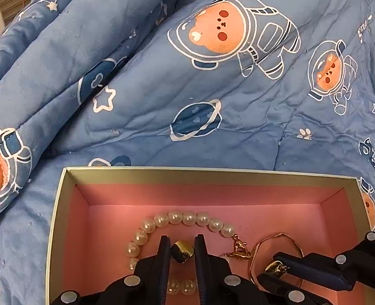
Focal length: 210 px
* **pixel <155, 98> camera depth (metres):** 0.155
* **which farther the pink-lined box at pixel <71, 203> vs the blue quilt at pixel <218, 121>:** blue quilt
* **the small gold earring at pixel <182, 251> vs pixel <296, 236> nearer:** small gold earring at pixel <182, 251>
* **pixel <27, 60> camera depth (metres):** 0.093
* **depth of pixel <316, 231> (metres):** 0.142
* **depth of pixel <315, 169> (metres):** 0.179
